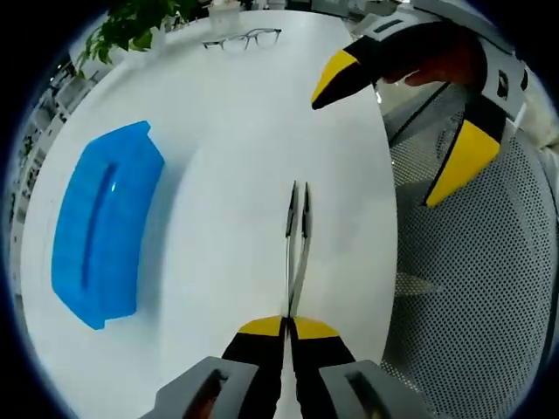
> Range to the table seen at (244,113)? Answer in mm. Roughly is fine.
It's about 172 mm away.
> Range to point (139,290)? Answer in mm. Roughly is fine.
It's about 113 mm away.
> Range to point (306,84)? Answer in mm. Roughly is fine.
It's about 199 mm away.
> Range to point (241,115)? Answer in mm. Roughly is fine.
It's about 170 mm away.
> Range to point (209,305)? Answer in mm. Roughly is fine.
It's about 119 mm away.
> Range to point (155,106)? Answer in mm. Roughly is fine.
It's about 172 mm away.
> How far away does point (173,317) sit from the point where this was shot? Answer in mm. Roughly is fine.
About 112 mm from the camera.
